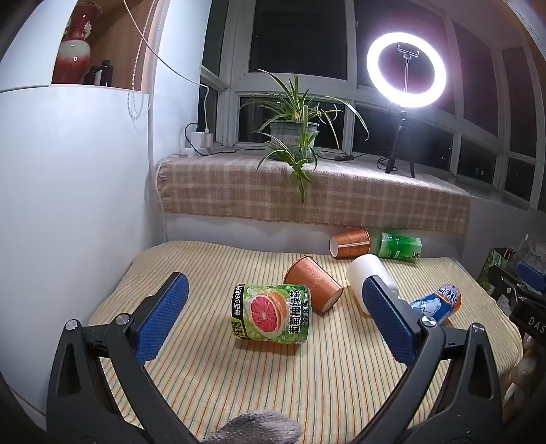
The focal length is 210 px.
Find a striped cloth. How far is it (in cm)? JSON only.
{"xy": [344, 195], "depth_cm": 47.3}
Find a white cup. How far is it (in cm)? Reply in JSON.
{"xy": [367, 265], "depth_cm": 33.3}
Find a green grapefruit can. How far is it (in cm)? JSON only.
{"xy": [275, 313], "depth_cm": 22.8}
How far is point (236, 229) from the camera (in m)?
0.529
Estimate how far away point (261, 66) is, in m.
1.012
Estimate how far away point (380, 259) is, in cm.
46.9
